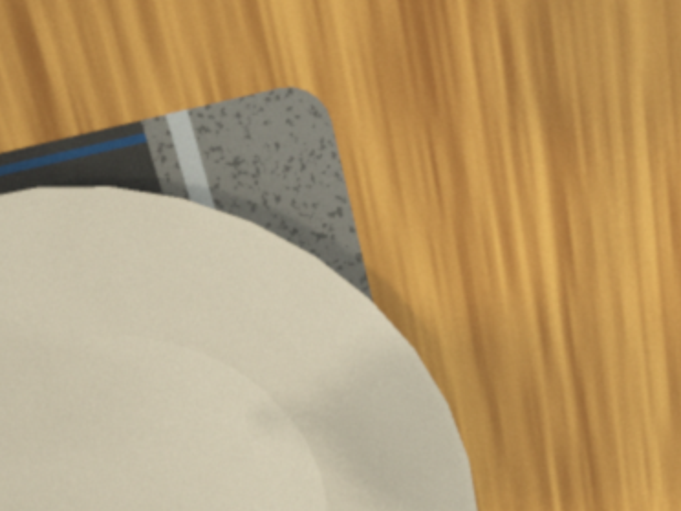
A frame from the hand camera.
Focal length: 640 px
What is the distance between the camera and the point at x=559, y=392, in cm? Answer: 22.5
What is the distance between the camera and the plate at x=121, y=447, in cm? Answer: 23.0
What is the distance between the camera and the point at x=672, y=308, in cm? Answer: 21.7
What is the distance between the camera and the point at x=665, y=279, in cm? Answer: 21.5
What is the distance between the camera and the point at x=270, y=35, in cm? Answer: 20.3
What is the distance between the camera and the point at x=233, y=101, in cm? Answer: 20.7
